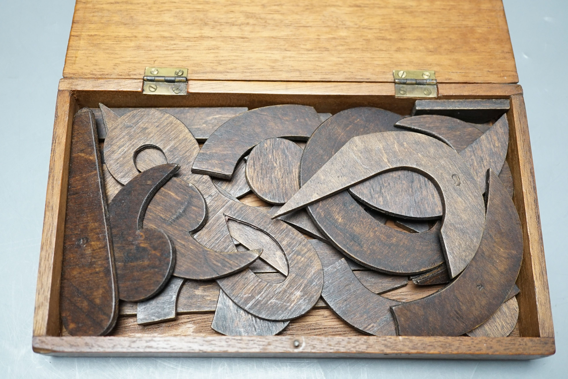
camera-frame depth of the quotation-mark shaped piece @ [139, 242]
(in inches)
~12.9 inches
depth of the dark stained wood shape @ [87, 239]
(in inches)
~12.9 inches
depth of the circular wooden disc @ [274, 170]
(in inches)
~13.8 inches
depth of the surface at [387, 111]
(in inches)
~14.6 inches
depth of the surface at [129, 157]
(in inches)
~13.8 inches
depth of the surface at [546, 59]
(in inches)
~17.4 inches
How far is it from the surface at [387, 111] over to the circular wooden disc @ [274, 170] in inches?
~3.0 inches
